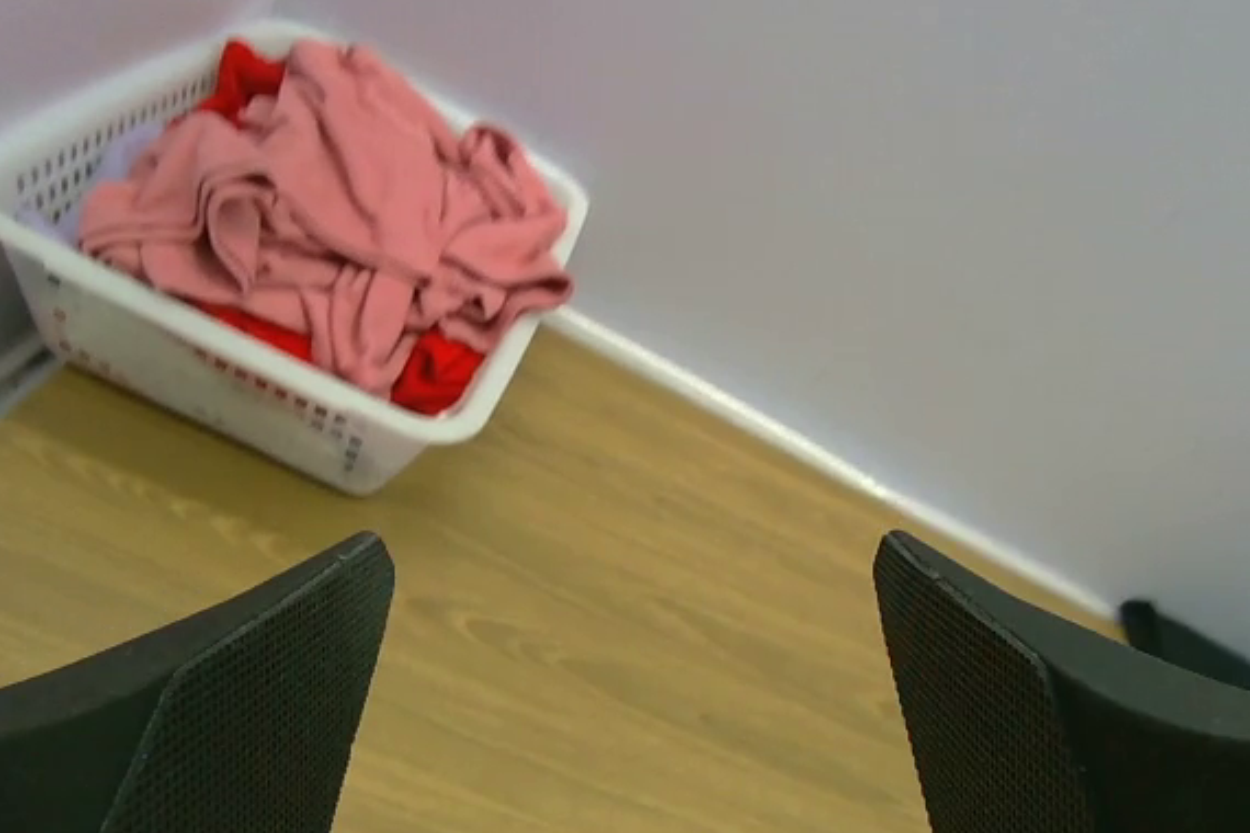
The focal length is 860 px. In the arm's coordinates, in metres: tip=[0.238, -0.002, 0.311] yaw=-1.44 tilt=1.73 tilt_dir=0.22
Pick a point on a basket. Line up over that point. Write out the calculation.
Basket: at (104, 321)
Where the gripper would land: below the image
Offset right in the image ≈ -0.179 m
Offset up in the image ≈ 0.258 m
Image right, in the arm's axes = (cos(yaw), sin(yaw)) = (cos(-1.44), sin(-1.44)) = (0.130, -0.991)
Image up, in the arm's axes = (-sin(yaw), cos(yaw)) = (0.991, 0.130)
Move = offset right × image right + offset up × image up = -0.179 × (0.130, -0.991) + 0.258 × (0.991, 0.130) = (0.232, 0.211) m
New position = tip + move = (0.238, -0.002) + (0.232, 0.211) = (0.470, 0.209) m
Distance to move = √(0.232² + 0.211²) = 0.314 m
Lined up already (within 0.02 m)? 0.314 ≥ 0.02, so no
